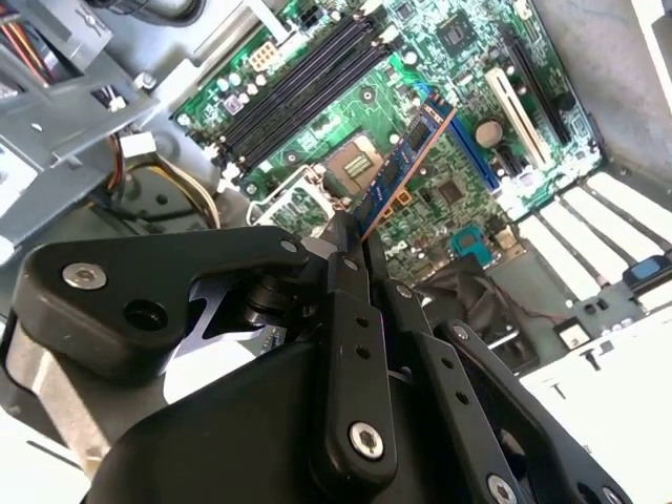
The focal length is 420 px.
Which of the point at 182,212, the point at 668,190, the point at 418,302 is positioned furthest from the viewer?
the point at 182,212

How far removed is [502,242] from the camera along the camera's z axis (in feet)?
1.124

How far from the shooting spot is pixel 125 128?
0.990ft

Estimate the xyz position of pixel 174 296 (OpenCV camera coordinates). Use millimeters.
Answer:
(-29, 8, 76)

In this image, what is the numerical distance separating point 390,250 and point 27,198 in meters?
0.267

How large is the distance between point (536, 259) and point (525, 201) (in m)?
0.062

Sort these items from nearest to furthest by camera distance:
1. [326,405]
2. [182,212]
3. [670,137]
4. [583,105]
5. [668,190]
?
[326,405] → [670,137] → [668,190] → [583,105] → [182,212]

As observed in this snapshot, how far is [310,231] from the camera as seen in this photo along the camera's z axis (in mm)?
364

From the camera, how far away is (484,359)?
0.351 feet

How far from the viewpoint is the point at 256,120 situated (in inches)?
12.25

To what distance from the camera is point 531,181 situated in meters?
0.343

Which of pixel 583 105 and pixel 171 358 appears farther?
pixel 583 105

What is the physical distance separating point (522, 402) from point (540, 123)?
0.924ft

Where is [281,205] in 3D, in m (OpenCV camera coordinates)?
(-0.045, -0.039, 0.351)

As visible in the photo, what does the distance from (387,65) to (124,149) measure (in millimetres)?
199

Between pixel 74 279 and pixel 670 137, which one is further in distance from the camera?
pixel 670 137

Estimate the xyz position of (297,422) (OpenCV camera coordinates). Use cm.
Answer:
(-0.6, 2.8, 6.8)

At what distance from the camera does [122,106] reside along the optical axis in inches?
11.19

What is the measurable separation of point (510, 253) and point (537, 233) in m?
0.026

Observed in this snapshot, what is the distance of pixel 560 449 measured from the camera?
8.2 cm

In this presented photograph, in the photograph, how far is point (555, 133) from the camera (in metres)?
0.315

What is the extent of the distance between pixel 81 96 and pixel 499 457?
0.277 meters

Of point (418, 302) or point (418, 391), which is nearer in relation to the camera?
point (418, 391)
